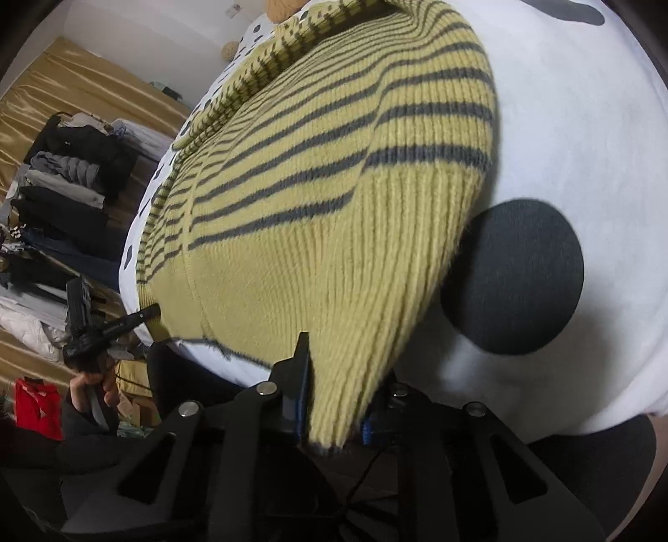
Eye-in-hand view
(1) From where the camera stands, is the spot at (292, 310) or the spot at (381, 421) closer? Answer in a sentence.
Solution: For the spot at (292, 310) versus the spot at (381, 421), closer to the camera is the spot at (381, 421).
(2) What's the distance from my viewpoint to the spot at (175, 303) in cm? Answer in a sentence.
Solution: In this image, the depth of the spot at (175, 303) is roughly 25.7 cm.
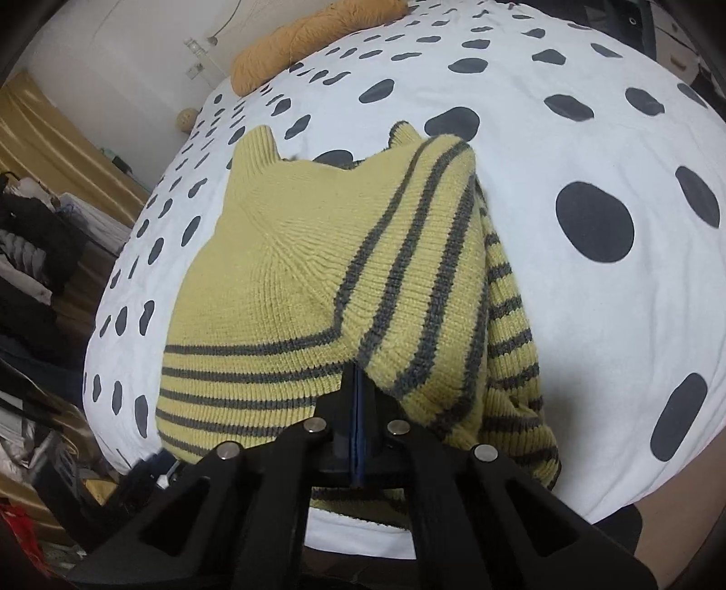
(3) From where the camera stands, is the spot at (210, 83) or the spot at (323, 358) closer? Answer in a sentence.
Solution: For the spot at (210, 83) versus the spot at (323, 358), closer to the camera is the spot at (323, 358).
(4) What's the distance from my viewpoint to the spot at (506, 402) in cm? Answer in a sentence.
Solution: In this image, the depth of the spot at (506, 402) is roughly 10.2 cm.
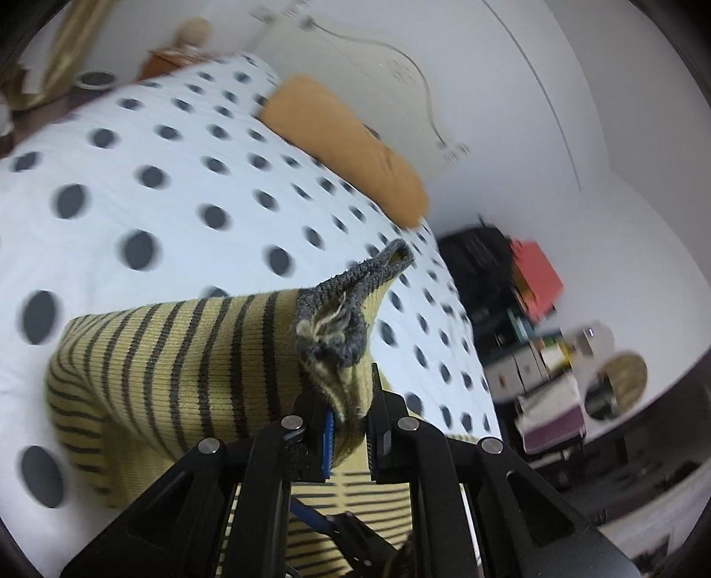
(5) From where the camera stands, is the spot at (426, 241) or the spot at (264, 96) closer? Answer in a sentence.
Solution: For the spot at (426, 241) versus the spot at (264, 96), closer to the camera is the spot at (264, 96).
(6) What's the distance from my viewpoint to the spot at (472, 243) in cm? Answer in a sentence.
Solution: In this image, the depth of the spot at (472, 243) is roughly 168.6 cm.
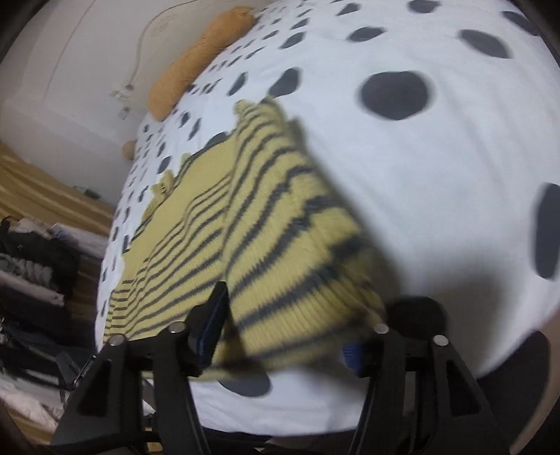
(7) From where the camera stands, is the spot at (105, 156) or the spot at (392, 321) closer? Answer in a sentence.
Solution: For the spot at (105, 156) versus the spot at (392, 321), closer to the camera is the spot at (392, 321).
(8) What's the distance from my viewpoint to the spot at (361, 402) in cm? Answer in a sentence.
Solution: In this image, the depth of the spot at (361, 402) is roughly 9.2 cm.
